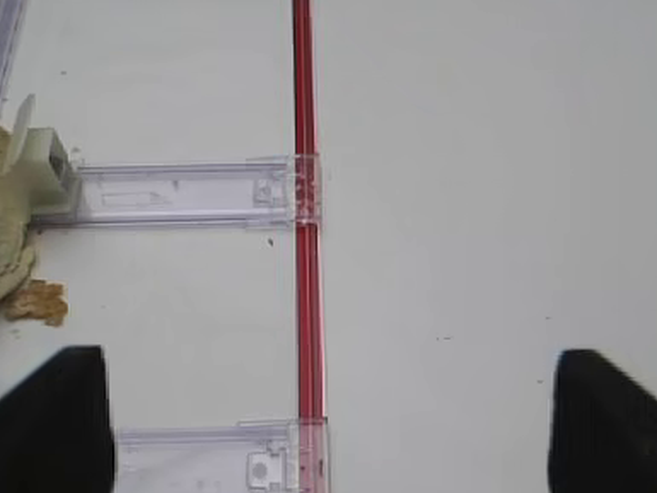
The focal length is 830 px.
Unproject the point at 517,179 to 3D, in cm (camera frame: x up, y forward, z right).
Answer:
(3.3, 41.5, 9.5)

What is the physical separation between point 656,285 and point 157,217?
0.770 ft

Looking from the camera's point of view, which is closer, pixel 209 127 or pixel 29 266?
pixel 29 266

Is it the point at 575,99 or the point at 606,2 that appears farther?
the point at 606,2

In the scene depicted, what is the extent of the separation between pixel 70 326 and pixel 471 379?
175mm

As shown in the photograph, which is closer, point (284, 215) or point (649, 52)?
point (284, 215)

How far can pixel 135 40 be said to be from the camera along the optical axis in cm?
45.9

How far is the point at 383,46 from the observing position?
1.510 ft

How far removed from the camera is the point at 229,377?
0.359m

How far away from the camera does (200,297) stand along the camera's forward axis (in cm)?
37.8

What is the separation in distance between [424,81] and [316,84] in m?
0.059

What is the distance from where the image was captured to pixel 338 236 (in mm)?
396

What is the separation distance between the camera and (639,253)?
15.52 inches

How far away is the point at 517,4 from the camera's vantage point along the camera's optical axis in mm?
480

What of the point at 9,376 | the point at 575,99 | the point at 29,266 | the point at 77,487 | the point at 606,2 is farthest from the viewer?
the point at 606,2

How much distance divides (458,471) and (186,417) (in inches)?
4.41

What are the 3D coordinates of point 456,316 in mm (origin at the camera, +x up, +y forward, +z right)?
(-31, 376, 57)

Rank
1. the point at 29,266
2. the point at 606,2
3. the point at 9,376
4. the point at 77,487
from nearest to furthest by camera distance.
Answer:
the point at 77,487, the point at 9,376, the point at 29,266, the point at 606,2

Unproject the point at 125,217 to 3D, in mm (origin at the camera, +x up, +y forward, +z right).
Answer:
(14, 399, -97)

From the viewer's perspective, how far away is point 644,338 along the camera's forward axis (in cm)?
37.2

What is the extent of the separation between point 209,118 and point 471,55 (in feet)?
0.494

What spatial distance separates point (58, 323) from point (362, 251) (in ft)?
0.457

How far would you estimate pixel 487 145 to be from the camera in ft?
1.396
